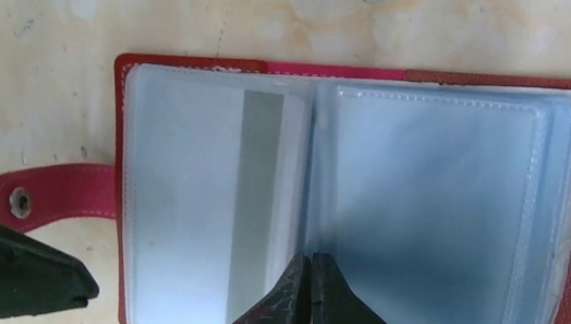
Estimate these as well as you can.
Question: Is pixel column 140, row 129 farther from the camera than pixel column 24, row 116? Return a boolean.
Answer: false

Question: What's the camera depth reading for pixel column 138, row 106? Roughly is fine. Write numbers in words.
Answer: seventeen centimetres

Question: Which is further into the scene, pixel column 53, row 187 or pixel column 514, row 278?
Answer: pixel column 53, row 187

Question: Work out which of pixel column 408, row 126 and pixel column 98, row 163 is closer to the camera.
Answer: pixel column 408, row 126

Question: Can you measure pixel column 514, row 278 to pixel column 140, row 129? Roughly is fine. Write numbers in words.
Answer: thirteen centimetres

